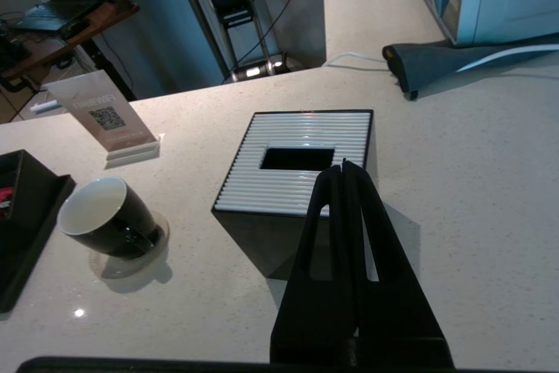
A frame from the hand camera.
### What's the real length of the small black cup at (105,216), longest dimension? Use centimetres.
11.7 cm

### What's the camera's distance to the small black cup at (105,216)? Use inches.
17.2 in

